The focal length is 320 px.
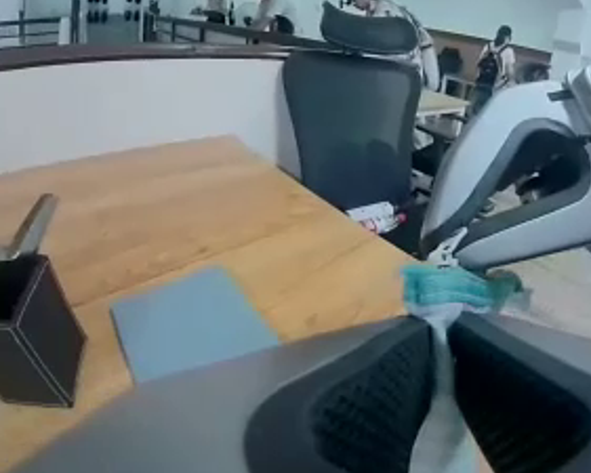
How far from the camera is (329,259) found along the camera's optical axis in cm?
51.0

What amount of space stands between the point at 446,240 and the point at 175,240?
19.06 inches

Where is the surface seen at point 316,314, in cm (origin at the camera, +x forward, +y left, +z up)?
(42.5, -2.3, -9.8)

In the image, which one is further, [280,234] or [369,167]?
[369,167]

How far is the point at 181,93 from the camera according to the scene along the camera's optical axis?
80.0cm

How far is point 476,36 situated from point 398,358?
4.923m

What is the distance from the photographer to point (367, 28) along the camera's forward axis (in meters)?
0.864

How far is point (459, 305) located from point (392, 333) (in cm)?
2.7

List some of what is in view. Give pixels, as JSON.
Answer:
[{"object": "fabric", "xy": [440, 459]}]

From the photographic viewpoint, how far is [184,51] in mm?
751

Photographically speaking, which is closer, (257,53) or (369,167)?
(257,53)

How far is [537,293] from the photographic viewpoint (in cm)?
142.0

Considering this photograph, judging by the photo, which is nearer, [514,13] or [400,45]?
[400,45]

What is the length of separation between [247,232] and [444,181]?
0.463 meters

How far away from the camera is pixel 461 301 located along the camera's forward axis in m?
0.105

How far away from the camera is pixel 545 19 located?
2564 millimetres

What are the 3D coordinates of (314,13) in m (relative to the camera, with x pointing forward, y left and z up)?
(4.888, -0.028, 3.814)

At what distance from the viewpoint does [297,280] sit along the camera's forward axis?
1.556 ft
